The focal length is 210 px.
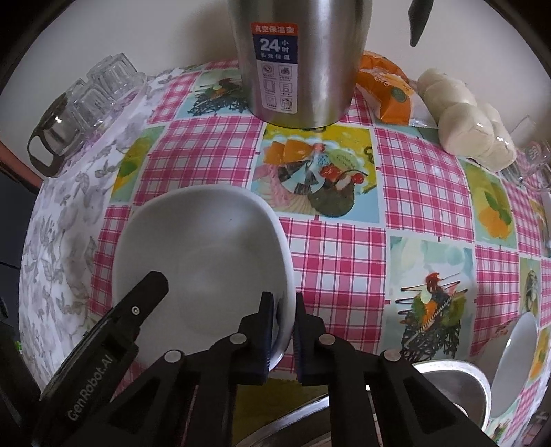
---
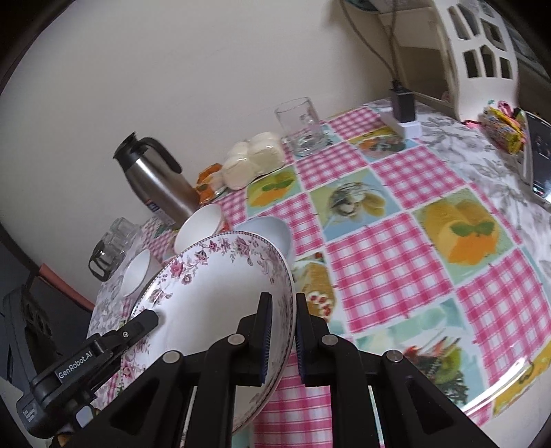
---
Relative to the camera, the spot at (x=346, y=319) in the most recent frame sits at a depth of 8.2 inches.
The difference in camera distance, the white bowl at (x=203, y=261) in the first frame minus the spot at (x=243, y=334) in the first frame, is 2.9 inches.
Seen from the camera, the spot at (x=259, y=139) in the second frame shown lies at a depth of 17.1 inches.
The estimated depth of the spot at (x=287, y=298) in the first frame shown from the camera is 3.8 inches.
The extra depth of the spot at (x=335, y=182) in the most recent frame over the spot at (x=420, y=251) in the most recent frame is 5.2 inches.
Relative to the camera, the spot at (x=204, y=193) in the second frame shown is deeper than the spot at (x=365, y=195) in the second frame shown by 7.6 inches.
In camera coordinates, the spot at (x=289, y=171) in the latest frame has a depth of 16.6 inches.
